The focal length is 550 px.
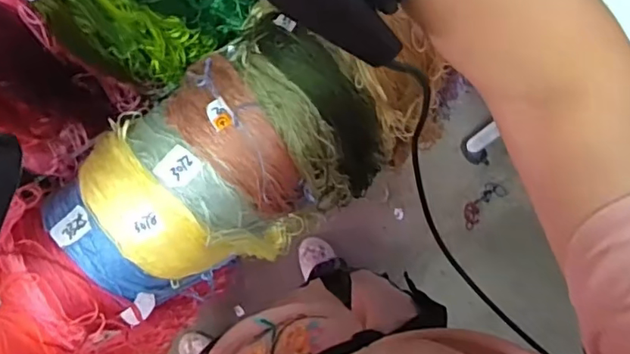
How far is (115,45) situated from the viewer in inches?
17.38

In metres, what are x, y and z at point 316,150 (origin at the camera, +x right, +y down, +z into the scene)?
(0.001, -0.020, 0.403)

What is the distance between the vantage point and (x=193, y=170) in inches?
14.69

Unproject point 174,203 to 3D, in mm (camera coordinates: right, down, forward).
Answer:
(-95, 18, 374)

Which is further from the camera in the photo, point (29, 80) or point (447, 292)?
point (447, 292)

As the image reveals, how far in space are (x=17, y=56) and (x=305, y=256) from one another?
1031 millimetres

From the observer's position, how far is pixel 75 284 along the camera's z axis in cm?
36.8

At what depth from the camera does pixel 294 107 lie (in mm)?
378

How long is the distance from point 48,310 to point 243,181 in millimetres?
154

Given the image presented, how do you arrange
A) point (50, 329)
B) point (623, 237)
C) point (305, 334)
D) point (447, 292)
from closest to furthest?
1. point (623, 237)
2. point (50, 329)
3. point (305, 334)
4. point (447, 292)

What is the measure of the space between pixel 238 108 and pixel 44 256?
161 millimetres

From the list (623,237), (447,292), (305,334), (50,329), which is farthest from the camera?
(447,292)

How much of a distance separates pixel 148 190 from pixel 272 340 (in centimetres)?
20.6

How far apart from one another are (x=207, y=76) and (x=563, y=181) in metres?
0.24

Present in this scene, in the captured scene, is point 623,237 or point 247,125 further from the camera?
point 247,125

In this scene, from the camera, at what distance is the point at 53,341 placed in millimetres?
368

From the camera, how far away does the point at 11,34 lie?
379 millimetres

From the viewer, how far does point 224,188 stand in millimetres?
379

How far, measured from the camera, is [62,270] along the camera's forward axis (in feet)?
1.20

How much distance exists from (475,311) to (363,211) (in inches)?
14.36

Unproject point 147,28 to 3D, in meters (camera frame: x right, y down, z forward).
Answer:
(-0.140, -0.124, 0.461)

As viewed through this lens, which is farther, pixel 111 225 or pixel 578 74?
pixel 111 225

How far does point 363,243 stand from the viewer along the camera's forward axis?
144.2 cm
